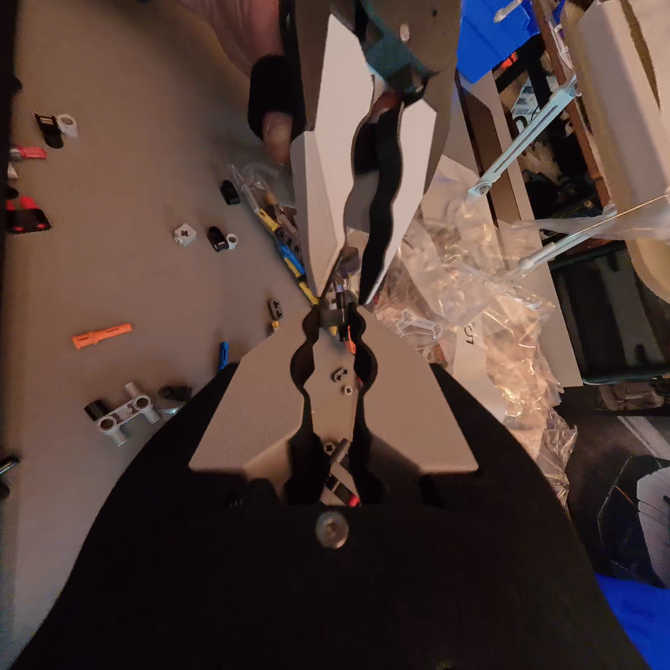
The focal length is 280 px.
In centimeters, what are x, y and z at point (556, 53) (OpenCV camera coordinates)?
(110.0, -139.8, 139.8)

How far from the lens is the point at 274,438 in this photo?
0.069 meters

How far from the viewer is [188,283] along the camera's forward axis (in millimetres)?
177

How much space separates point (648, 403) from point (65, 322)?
1.743 feet

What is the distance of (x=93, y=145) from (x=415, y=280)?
0.776ft

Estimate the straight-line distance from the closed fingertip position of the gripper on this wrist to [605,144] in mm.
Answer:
268

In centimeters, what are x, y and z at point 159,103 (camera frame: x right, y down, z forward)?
(-12.0, -15.8, 19.2)

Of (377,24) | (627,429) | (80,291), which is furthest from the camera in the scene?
(627,429)

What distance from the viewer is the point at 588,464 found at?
0.350 m

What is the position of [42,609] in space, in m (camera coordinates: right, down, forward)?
(-0.121, 0.114, 0.116)

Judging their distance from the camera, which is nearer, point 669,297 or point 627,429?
point 669,297

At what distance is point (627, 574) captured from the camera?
32.2cm

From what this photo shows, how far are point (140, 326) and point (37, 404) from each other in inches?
2.13

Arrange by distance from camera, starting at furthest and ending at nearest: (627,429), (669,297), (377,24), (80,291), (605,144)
(627,429)
(605,144)
(669,297)
(80,291)
(377,24)

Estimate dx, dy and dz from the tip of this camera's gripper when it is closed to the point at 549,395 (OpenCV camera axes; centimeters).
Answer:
(25.1, 8.5, 17.7)

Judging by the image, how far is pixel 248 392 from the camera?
0.083 meters

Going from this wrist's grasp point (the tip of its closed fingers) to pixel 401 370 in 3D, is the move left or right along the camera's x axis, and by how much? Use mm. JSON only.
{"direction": "right", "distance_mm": 21}

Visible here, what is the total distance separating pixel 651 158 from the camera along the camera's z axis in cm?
19.4

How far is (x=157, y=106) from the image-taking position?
19.1cm

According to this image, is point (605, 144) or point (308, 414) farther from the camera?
point (605, 144)

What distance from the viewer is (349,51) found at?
11.0 centimetres

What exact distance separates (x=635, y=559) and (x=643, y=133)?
0.429 m

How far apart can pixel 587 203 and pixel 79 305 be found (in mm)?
2107

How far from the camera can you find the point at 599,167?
4.295ft

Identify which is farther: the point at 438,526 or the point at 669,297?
the point at 669,297

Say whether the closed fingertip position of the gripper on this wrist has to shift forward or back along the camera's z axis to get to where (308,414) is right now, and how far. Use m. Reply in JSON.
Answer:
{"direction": "back", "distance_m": 0.075}

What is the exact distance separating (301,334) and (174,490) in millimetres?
63
